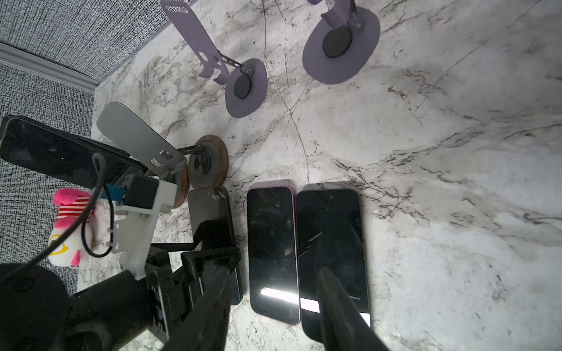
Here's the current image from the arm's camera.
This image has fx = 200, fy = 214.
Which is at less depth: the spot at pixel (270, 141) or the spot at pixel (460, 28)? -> The spot at pixel (460, 28).
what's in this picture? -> A marble-patterned tabletop with black phones and several phone stands on it, plus black robot gripper parts and a bit of grey carpet at the left.
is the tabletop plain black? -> No, it's white with grey marble veining.
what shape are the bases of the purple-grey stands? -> round, flat discs
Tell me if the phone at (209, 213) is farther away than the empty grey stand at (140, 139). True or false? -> True.
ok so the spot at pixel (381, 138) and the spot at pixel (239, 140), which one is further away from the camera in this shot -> The spot at pixel (239, 140).
